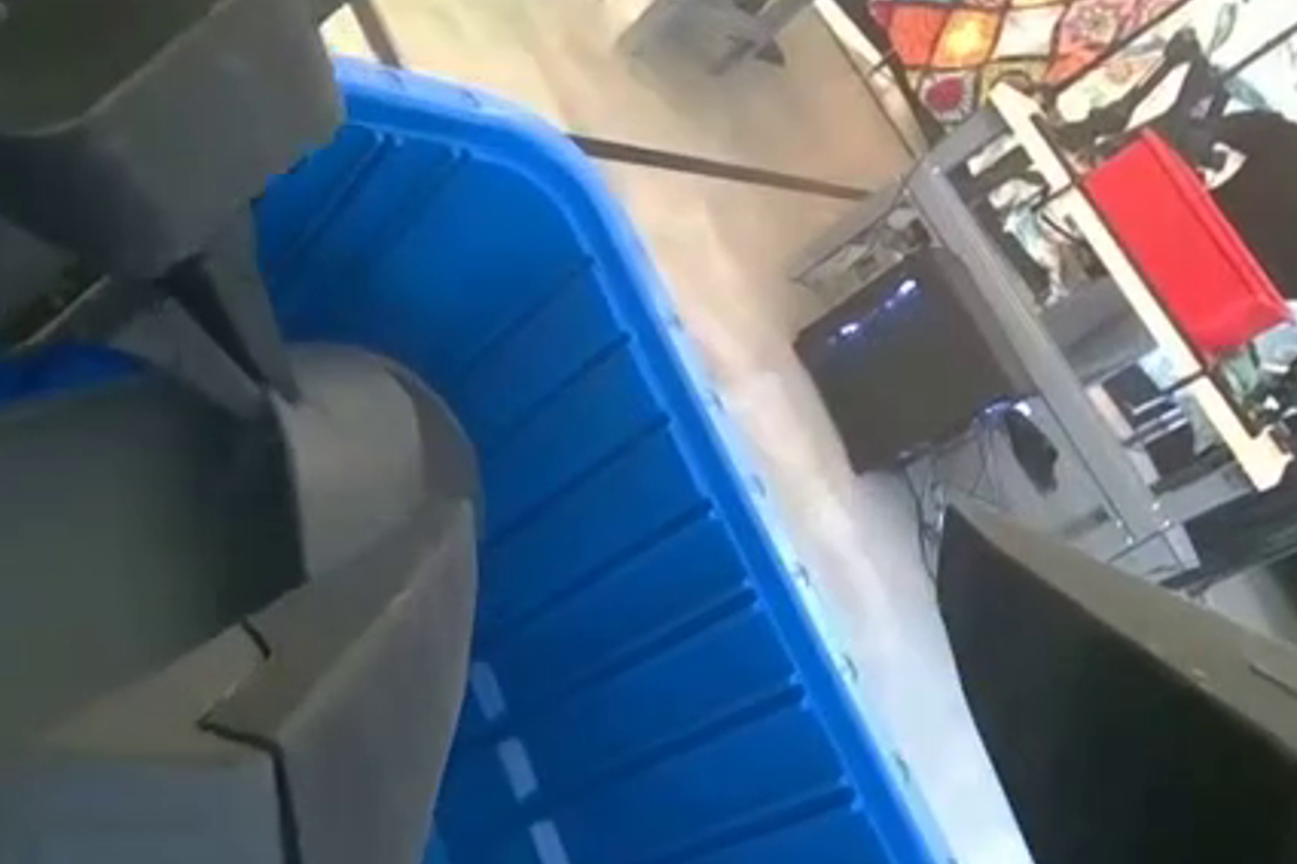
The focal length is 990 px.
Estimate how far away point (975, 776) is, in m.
2.394
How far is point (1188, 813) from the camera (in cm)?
6.7
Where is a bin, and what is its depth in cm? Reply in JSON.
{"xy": [672, 807], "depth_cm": 33.1}
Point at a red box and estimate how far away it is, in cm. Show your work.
Location: (1145, 190)
Endpoints: (1119, 153), (1250, 341)
Size in the image = √((1250 − 1119)² + (341 − 153)²) = 229 px
Real size ≈ 58.1 cm
Depth = focal length × real size / size in the image = 990 × 58.1 / 229 = 251.2 cm
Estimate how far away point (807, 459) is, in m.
2.627
